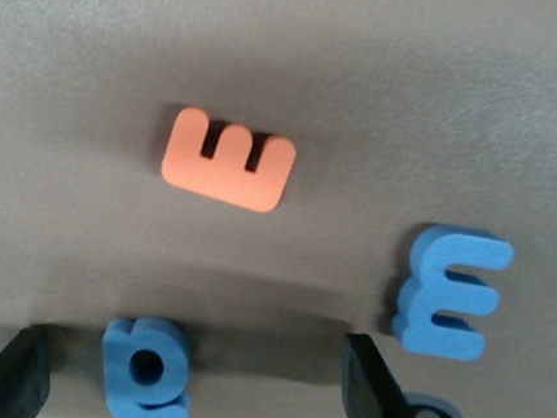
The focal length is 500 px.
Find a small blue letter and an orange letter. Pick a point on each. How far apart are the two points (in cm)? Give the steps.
Small blue letter: pixel (144, 350), depth ≈ 14.6 cm
Orange letter: pixel (222, 177), depth ≈ 13.0 cm
Gap across the image ≈ 5.5 cm
Depth gap = 14.6 - 13.0 = 1.6 cm
Distance = √(gap across the image² + depth gap²) = √(5.5² + 1.6²) = 5.7 cm
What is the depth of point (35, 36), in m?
0.13
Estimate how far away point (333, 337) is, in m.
0.15
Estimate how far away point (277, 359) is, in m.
0.15
